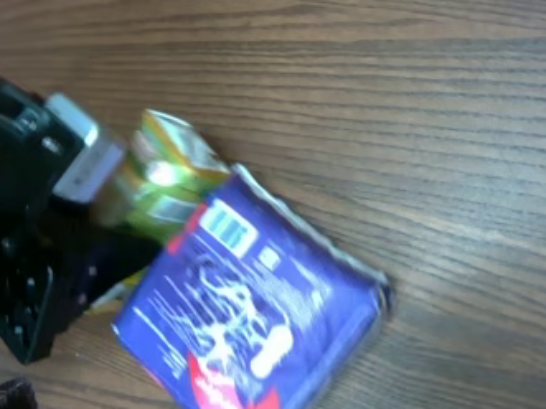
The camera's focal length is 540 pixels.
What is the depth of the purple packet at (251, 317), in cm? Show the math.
Actual size ≈ 12.0 cm
Edge pixels: (167, 247), (328, 381)
Size in pixels = √((328 − 167)² + (381 − 247)²) = 209 px
Depth = focal length × actual size ÷ size in pixels = 540 × 12.0 ÷ 209 = 31.0 cm
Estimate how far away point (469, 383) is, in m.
0.312
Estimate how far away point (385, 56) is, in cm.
34.4
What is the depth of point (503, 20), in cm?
32.3
